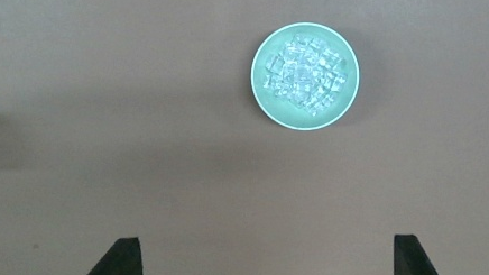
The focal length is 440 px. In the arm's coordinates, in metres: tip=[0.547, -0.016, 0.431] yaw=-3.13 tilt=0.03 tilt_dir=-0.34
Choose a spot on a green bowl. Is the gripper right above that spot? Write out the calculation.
Green bowl: at (287, 115)
Spot straight below the gripper: (293, 98)
Gap right in the picture: about -0.008 m
Gap up in the picture: about -0.021 m
Picture right, in the arm's axes = (cos(yaw), sin(yaw)) = (cos(-3.13), sin(-3.13)) = (-1.000, -0.012)
Picture up, in the arm's axes = (-sin(yaw), cos(yaw)) = (0.012, -1.000)
Move = gap right * picture right + gap up * picture up = -0.008 * (-1.000, -0.012) + (-0.021) * (0.012, -1.000) = (0.008, 0.021) m
Goal = tip + move = (0.547, -0.016) + (0.008, 0.021) = (0.555, 0.005) m
Length of the move = sqrt(0.008^2 + 0.021^2) = 0.022 m
Lined up (within 0.02 m)? 0.022 >= 0.02, so no
